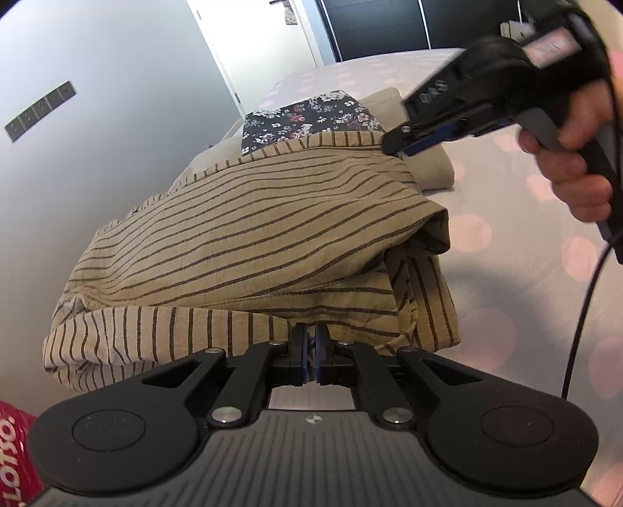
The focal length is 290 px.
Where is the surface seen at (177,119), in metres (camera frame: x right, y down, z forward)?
(-0.835, -0.839, 1.481)

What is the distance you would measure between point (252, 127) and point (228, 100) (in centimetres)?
190.4

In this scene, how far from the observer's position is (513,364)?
0.226 metres

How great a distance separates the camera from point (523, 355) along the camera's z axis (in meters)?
0.227

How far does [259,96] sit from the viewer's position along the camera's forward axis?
2070 millimetres

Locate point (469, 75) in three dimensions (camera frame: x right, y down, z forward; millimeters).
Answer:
(75, -90, 107)

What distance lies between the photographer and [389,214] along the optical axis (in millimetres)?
146

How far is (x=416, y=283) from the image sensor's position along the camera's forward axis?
16.7 centimetres

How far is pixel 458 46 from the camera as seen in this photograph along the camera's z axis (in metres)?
1.571

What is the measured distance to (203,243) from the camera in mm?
176

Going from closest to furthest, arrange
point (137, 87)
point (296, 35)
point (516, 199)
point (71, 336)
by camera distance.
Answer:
point (71, 336)
point (516, 199)
point (137, 87)
point (296, 35)

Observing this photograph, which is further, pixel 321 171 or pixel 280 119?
pixel 280 119

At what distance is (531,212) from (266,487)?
17.92 inches

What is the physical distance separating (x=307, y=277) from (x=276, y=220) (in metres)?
0.045

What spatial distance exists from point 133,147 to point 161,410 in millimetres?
1553

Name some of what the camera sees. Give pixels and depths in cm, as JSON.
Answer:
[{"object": "bed", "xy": [506, 304], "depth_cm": 27.0}, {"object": "beige garment", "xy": [428, 167], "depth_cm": 38.8}, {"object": "striped shirt", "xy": [249, 242], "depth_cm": 16.5}]

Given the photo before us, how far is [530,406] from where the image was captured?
0.167 feet

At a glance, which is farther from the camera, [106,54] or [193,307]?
[106,54]
